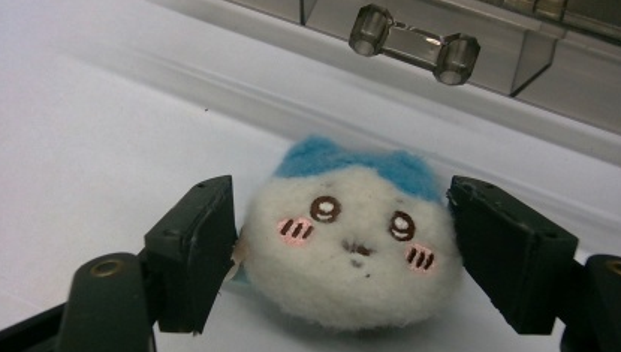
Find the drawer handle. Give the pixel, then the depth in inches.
(415, 42), 3.5 inches
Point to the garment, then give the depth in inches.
Not in view.
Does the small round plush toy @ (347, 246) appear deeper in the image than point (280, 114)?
No.
